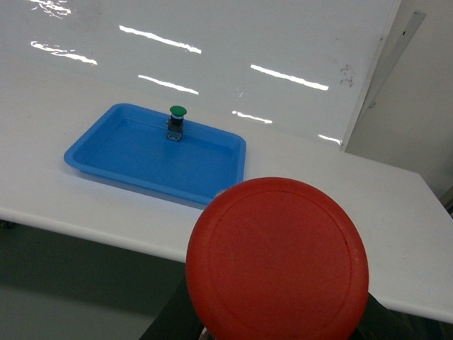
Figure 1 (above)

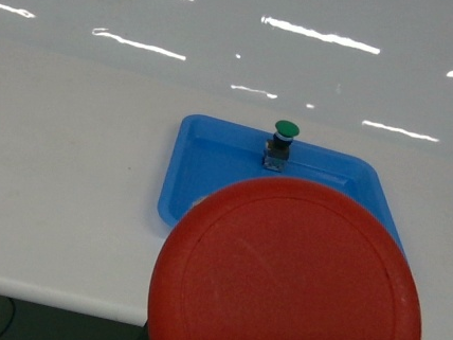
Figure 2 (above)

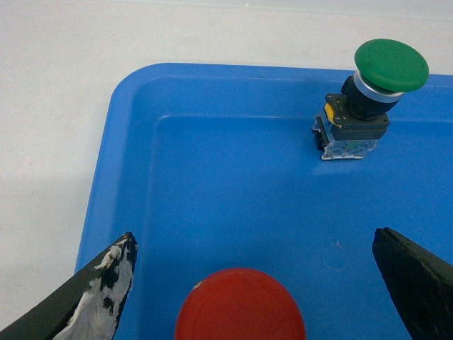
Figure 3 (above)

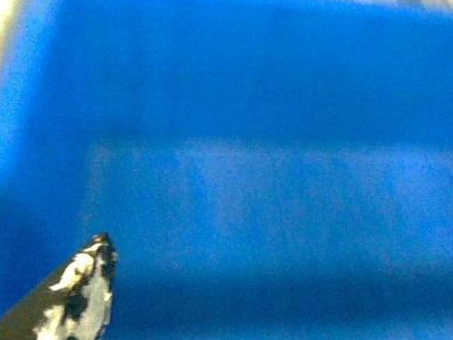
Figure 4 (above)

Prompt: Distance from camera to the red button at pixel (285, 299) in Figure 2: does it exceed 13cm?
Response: no

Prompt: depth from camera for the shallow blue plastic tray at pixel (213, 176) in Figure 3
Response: 18.5cm.

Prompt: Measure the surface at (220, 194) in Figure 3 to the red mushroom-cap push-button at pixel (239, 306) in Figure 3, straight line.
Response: Roughly 10.3cm in a straight line.

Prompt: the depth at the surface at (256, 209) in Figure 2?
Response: It's 7.0cm away.

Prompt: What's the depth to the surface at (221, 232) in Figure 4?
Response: I'd say 36.1cm.

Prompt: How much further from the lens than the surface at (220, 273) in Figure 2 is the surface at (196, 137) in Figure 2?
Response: It's 61.5cm deeper.

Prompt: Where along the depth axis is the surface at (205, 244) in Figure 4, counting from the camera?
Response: It's 35.4cm away.

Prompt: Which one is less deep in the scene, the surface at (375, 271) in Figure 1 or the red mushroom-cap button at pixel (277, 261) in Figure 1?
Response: That would be the red mushroom-cap button at pixel (277, 261) in Figure 1.

